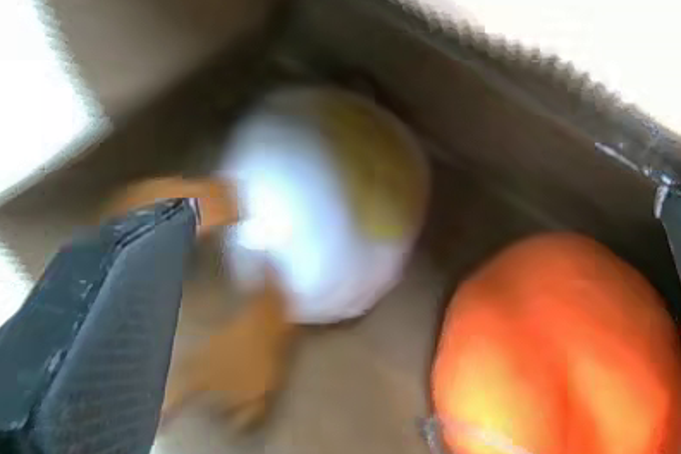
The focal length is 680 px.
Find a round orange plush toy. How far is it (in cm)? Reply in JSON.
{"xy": [559, 356], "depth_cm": 15.5}
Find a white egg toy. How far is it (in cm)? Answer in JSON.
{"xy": [327, 169], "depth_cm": 17.9}
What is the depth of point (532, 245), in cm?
17.8
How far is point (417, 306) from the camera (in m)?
0.200
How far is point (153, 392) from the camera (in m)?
0.083
